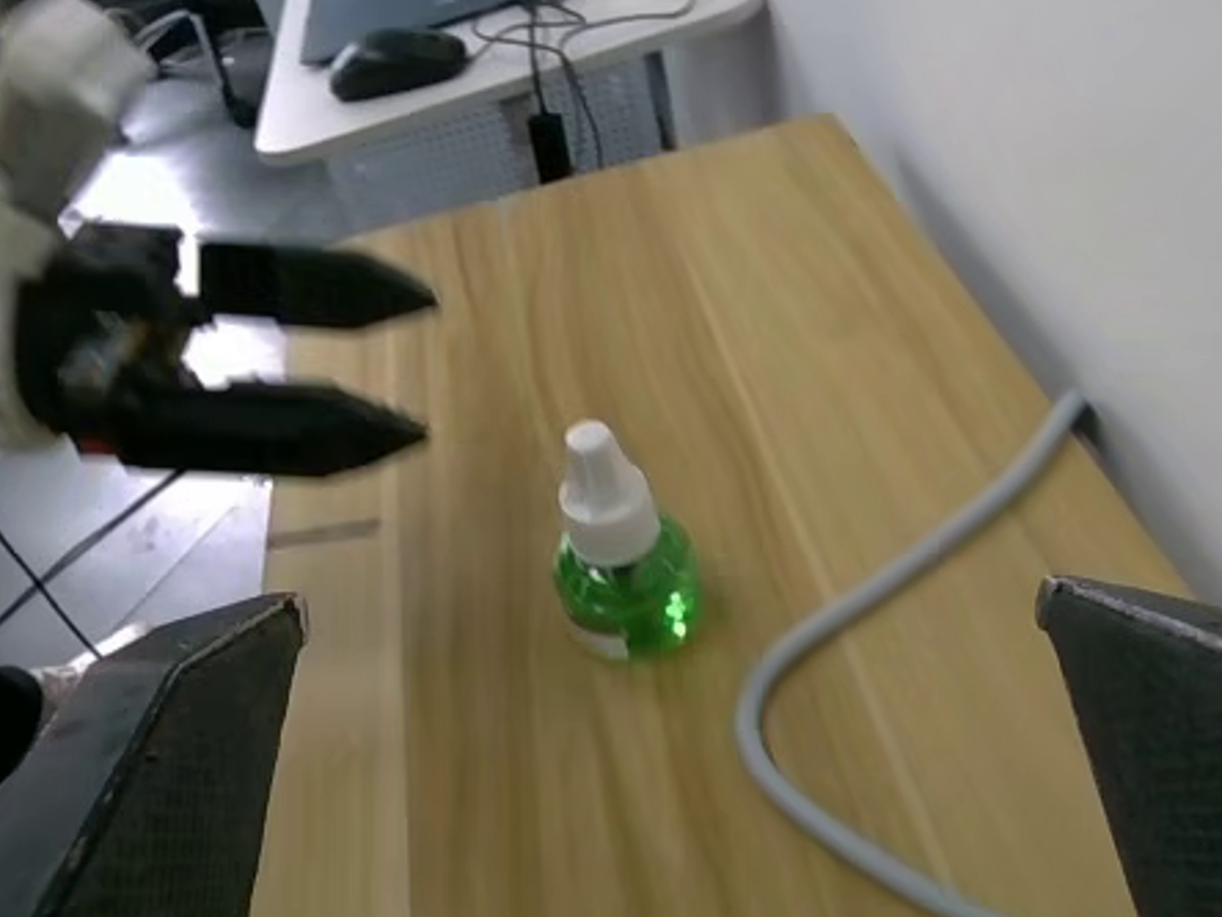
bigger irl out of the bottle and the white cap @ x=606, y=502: the bottle
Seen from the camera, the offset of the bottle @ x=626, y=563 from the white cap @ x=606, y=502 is 0.6 cm right, 1.8 cm down and 1.0 cm forward.
